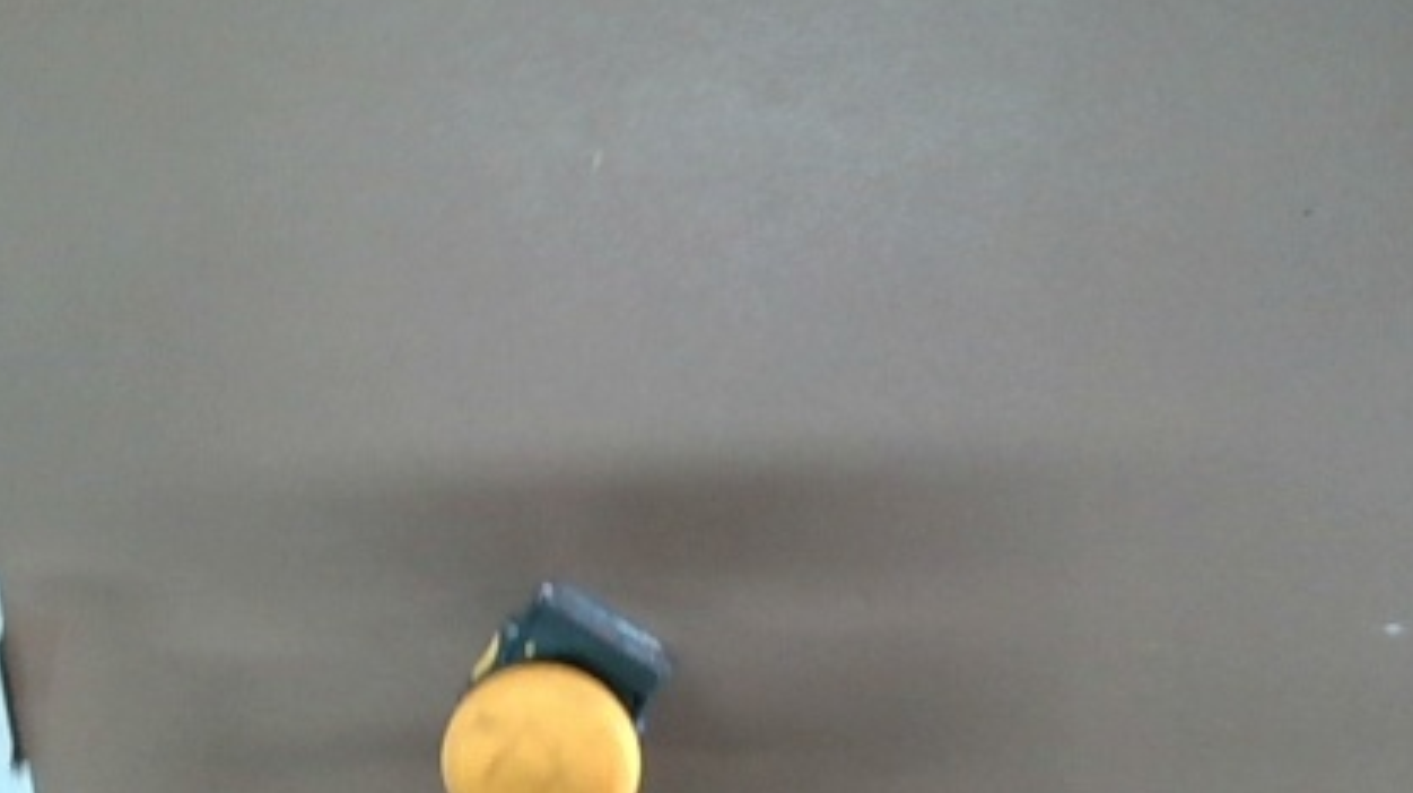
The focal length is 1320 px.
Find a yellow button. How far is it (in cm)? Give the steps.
Pixel: (537, 743)
Endpoints: (442, 760), (638, 760)
Apparent size = 638 - 442 = 196 px
Actual size ≈ 3.9 cm
Distance = focal length · actual size / apparent size = 1320 · 3.9 / 196 = 26.3 cm
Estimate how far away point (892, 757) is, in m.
0.334
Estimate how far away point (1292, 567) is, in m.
0.325
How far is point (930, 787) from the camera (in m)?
0.335
